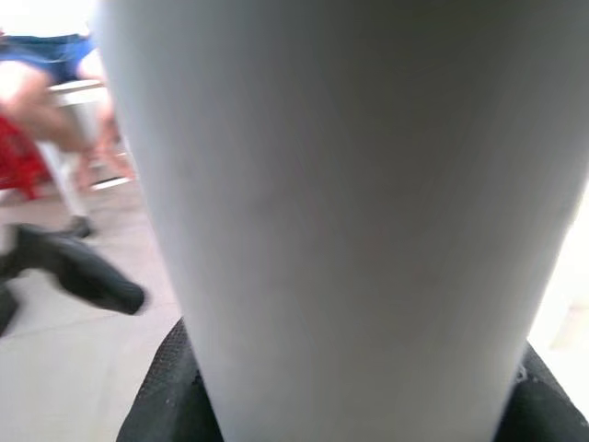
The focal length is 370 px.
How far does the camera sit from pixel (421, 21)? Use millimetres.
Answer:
38 millimetres.
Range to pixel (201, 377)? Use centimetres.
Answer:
6.6 centimetres.
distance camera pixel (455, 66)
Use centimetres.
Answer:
4.0 centimetres.
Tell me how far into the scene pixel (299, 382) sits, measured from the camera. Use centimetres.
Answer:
5.9 centimetres.
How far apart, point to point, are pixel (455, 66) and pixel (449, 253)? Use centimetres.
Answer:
2.3 centimetres.
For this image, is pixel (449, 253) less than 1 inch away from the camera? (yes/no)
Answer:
No.
